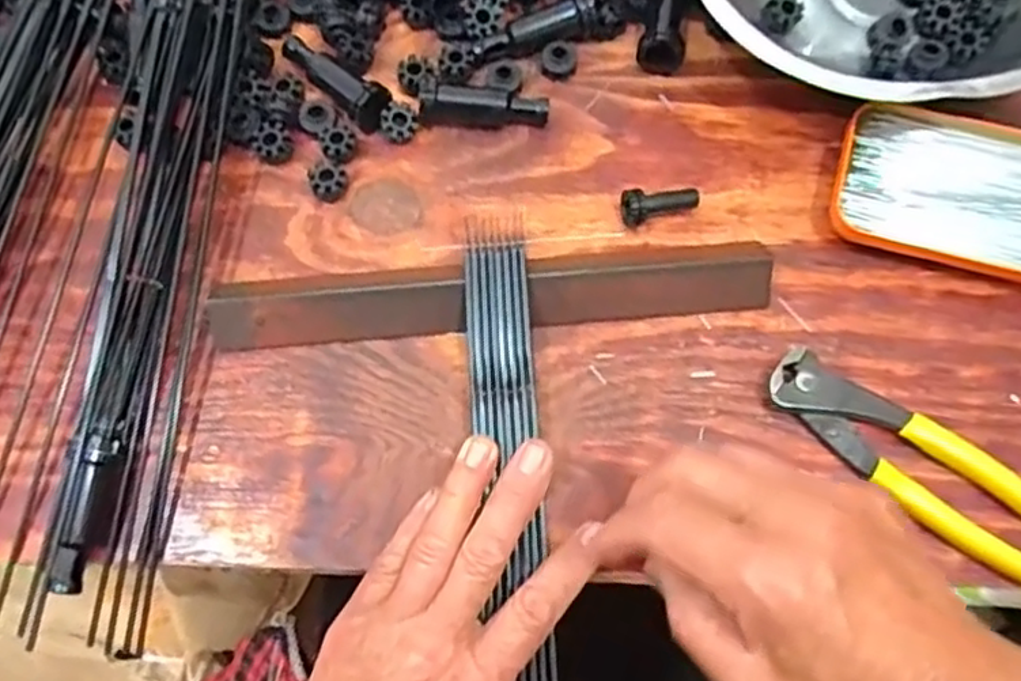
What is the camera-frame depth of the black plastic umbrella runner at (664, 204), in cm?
40.0
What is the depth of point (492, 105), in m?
0.406
